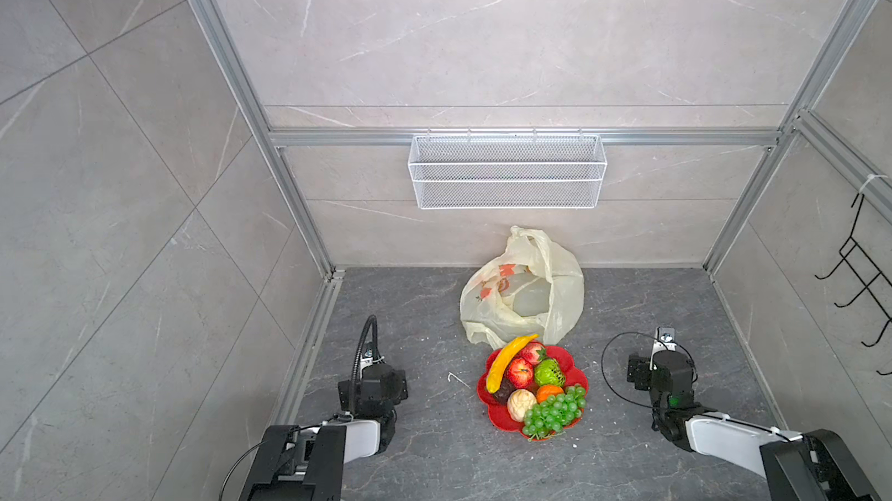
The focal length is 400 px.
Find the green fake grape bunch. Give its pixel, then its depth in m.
(552, 416), 0.829 m
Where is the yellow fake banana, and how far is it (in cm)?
(495, 375), 89.2 cm
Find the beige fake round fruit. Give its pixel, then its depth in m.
(518, 403), 0.875 m
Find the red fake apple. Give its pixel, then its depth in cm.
(520, 373), 92.8 cm
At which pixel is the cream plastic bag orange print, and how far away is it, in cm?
(534, 288), 117.2 cm
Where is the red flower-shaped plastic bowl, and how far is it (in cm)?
(536, 389), 93.6 cm
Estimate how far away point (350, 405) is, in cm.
84.3
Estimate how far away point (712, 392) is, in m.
0.969
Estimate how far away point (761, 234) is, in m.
1.060
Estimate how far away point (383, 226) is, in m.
1.139
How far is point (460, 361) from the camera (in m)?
1.021
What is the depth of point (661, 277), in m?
1.214
